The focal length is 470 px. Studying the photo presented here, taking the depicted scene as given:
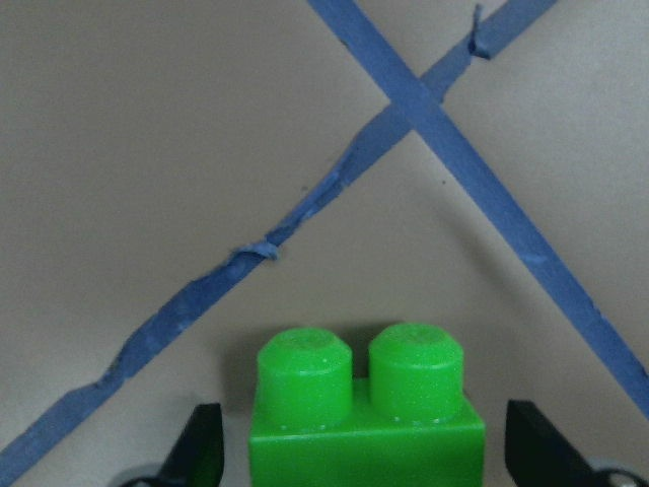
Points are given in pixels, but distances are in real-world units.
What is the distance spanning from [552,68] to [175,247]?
4.84 inches

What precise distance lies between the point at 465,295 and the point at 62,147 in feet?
0.420

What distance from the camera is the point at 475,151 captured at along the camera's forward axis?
14.1 centimetres

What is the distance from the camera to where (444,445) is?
0.124 meters

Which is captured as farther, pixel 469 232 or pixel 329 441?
pixel 469 232

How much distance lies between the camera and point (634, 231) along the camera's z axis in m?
0.149

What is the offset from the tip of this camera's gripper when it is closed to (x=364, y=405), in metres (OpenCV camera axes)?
(-0.001, -0.012, -0.028)

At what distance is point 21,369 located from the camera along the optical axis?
0.477 ft

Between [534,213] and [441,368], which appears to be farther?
[534,213]

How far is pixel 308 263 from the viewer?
0.144 m

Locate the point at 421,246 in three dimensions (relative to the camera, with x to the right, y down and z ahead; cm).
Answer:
(2.9, 0.1, 14.5)

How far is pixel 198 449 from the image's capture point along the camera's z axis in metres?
0.120

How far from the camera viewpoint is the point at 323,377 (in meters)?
0.122

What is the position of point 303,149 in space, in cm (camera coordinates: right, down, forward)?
(-0.7, -2.7, 13.8)

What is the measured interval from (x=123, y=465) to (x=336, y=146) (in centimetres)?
12.3

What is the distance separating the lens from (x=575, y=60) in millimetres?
138

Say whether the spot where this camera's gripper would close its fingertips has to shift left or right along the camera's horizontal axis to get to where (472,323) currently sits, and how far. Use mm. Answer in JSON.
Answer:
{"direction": "right", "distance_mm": 35}

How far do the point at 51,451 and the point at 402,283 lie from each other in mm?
125

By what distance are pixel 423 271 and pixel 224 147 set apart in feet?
0.232

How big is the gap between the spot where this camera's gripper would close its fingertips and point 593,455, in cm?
8.3

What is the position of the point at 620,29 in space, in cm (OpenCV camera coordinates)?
(8.6, -6.2, 13.7)

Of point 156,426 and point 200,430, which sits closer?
point 200,430

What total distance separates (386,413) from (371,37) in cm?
10.4

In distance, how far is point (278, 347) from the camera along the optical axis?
0.424ft

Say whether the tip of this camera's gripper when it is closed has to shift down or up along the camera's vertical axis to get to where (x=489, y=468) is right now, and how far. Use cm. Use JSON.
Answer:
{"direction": "down", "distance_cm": 1.9}
